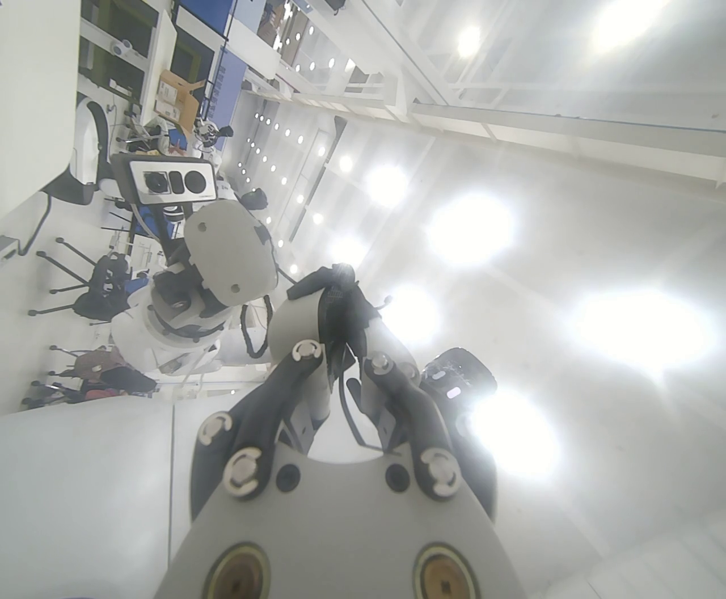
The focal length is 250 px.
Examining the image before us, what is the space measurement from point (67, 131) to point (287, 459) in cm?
68.5

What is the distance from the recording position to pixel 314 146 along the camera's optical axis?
596.6cm

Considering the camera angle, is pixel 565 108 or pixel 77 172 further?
pixel 565 108

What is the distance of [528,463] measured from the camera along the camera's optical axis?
3.097m

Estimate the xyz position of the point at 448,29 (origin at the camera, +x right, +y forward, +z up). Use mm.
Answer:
(1543, 3914, 4138)

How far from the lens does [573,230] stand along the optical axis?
2931mm

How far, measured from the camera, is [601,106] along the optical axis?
2.685 meters

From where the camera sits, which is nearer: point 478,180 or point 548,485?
point 548,485

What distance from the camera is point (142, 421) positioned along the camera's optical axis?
303 mm

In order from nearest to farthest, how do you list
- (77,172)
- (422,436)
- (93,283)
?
(422,436) < (77,172) < (93,283)

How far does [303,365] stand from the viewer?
9.1 cm

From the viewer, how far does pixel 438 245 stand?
4092 mm

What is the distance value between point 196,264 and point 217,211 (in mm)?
32

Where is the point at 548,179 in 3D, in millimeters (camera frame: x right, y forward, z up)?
(2479, 3152, 1468)

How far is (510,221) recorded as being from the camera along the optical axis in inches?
134.36

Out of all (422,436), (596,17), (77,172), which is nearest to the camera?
(422,436)

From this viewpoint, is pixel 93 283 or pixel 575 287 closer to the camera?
pixel 93 283

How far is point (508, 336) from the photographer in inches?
131.28

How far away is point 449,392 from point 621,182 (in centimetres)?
366.1

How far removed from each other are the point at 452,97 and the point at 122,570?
5497 millimetres

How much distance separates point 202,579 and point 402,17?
6.047 m

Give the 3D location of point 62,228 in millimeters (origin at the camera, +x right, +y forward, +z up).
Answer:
(-2677, 2359, 645)

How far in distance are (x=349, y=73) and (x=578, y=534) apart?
25.861 feet
